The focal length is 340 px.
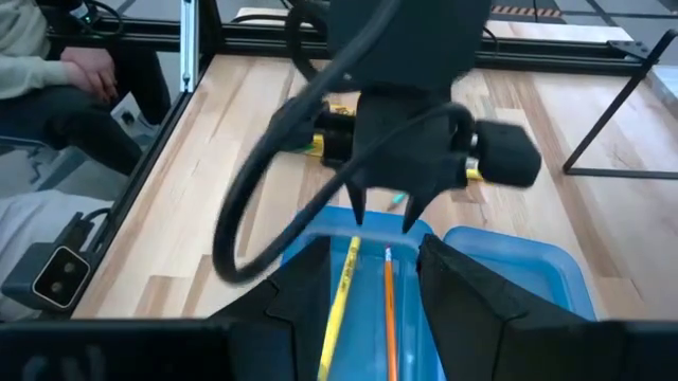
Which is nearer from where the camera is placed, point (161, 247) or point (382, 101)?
point (382, 101)

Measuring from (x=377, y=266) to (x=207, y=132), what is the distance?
0.292 m

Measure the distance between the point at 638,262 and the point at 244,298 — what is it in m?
0.441

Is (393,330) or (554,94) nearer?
(393,330)

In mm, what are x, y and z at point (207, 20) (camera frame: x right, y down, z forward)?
(-215, -273, 539)

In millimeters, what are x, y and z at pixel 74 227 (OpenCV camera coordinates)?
(-253, 33, 320)

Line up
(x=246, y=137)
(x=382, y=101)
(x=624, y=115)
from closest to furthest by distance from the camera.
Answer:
1. (x=382, y=101)
2. (x=246, y=137)
3. (x=624, y=115)

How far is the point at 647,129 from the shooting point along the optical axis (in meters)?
0.491

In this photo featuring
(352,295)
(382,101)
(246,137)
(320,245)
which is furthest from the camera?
(246,137)

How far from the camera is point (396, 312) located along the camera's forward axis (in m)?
0.316

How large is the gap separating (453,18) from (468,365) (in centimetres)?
11.4

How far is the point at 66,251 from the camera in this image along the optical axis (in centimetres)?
29.6

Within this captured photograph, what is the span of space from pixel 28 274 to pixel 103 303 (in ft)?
0.207

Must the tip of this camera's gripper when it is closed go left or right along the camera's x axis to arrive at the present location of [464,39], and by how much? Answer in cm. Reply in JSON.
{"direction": "right", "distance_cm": 3.5}

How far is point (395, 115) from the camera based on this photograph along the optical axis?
7.57 inches

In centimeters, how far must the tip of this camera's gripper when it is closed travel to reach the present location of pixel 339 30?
9.0

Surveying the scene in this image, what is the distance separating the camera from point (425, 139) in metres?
0.184

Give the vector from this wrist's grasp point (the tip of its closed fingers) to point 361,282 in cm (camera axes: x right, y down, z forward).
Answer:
(0.8, 6.9, 22.5)

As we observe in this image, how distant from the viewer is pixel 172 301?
1.039 ft

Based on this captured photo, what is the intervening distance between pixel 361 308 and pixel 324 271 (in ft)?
0.817

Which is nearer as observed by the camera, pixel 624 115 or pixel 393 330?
pixel 393 330

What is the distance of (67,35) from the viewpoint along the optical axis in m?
0.572

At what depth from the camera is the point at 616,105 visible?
1.161ft

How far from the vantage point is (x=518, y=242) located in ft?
1.129

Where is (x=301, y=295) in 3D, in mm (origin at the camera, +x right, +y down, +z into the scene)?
(-8, 20, 67)

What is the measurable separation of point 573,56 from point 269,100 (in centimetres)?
52.3

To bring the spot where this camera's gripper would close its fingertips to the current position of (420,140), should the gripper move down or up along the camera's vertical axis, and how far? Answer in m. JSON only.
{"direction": "up", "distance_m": 0.046}
